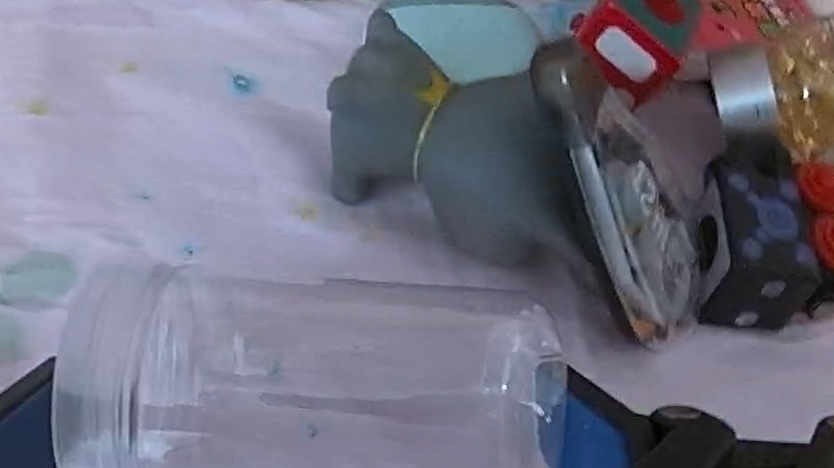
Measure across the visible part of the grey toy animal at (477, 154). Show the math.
Physical size: about 6.6 cm
Endpoints: (330, 85), (579, 202)
Size in the image = sqrt((579 - 330)^2 + (202 - 85)^2) = 275 px
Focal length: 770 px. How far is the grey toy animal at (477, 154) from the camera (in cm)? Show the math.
Depth = focal length * physical size / size in the image = 770 * 6.6 / 275 = 18.5 cm
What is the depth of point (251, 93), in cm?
23.9
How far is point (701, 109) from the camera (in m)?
0.24
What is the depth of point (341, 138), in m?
0.20
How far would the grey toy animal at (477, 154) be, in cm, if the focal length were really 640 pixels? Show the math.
Depth = focal length * physical size / size in the image = 640 * 6.6 / 275 = 15.4 cm
